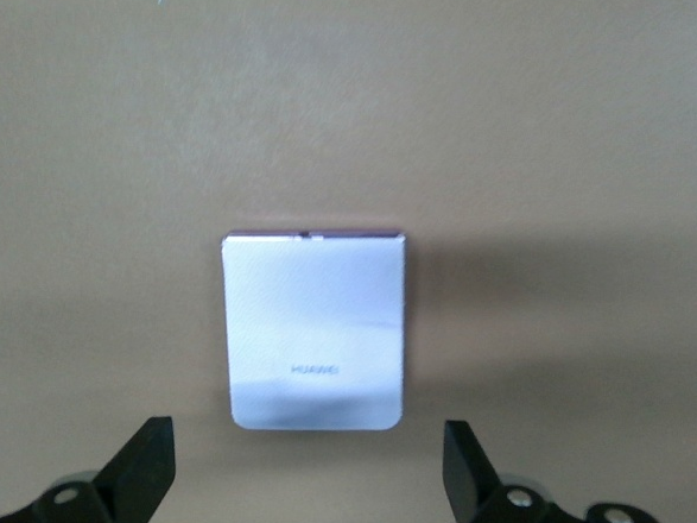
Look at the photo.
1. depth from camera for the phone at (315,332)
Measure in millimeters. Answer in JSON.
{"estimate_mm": 192}
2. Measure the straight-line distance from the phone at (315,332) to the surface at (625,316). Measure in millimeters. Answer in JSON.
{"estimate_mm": 134}
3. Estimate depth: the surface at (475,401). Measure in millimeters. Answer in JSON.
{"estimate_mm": 209}
